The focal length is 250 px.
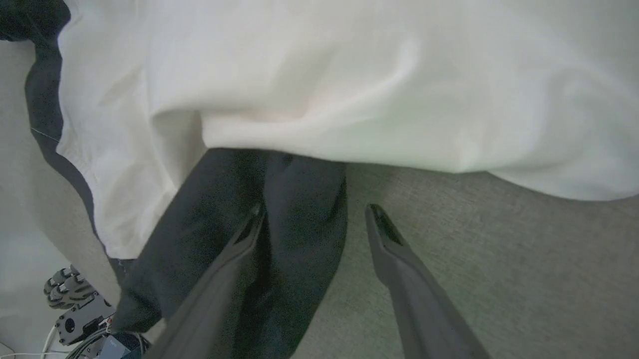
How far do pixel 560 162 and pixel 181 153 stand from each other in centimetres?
17.7

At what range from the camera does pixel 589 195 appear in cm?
9.8

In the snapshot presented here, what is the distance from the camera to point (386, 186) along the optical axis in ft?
0.397

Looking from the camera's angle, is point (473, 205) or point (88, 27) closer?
point (473, 205)

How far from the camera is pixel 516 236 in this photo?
0.109 metres

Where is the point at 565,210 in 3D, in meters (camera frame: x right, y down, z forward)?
(0.112, 0.014, 0.106)

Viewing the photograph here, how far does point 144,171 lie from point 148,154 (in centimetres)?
1.1

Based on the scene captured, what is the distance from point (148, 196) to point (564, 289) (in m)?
0.225

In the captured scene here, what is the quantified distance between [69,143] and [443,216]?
260 millimetres

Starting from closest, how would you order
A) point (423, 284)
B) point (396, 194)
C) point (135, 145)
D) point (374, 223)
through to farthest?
1. point (423, 284)
2. point (374, 223)
3. point (396, 194)
4. point (135, 145)

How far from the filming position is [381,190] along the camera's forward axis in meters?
0.121

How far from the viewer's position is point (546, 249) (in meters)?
0.106

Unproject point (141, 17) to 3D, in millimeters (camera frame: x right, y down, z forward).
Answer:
(-120, -111, 162)

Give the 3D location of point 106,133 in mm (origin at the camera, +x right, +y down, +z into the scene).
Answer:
(-145, -31, 165)

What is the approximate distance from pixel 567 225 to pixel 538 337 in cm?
5.2

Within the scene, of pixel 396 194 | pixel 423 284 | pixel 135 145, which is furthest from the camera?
pixel 135 145

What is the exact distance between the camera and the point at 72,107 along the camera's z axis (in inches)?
6.93

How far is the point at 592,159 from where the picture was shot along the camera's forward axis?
0.094 meters

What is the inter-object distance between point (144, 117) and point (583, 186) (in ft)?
0.770

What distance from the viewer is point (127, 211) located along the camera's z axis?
15.3 centimetres

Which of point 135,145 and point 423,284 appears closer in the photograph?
point 423,284

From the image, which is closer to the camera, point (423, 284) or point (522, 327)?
point (423, 284)

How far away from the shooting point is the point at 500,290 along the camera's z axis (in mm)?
109
